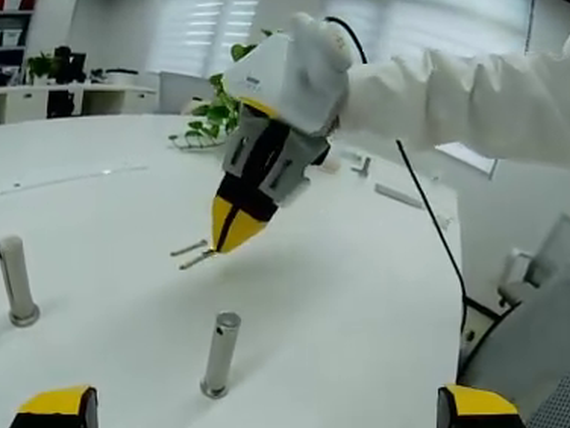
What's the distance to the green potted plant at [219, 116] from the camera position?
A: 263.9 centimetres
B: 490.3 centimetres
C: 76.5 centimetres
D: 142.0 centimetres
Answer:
C: 76.5 centimetres
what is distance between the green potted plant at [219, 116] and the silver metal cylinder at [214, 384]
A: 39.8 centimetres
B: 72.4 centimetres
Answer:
B: 72.4 centimetres
